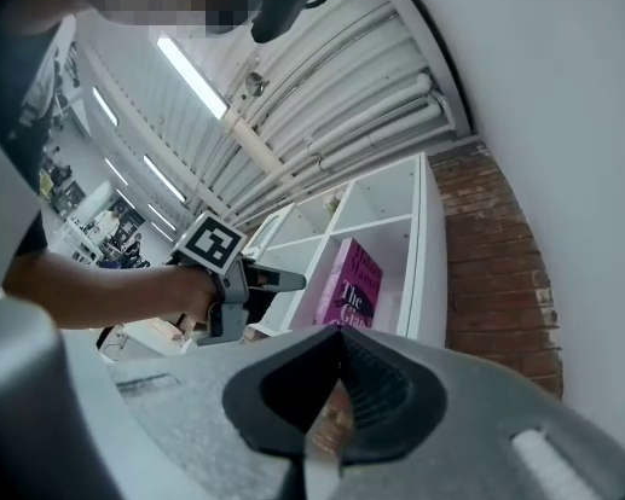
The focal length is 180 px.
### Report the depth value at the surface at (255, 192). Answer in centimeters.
roughly 219.3 centimeters

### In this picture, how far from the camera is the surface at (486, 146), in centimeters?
roughly 68.4 centimeters

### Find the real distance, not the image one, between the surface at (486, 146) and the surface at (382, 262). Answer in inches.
roughly 40.8 inches

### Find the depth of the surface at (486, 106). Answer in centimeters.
roughly 44.4 centimeters

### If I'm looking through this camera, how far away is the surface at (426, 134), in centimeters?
roughly 90.2 centimeters

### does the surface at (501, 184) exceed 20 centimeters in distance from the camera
yes

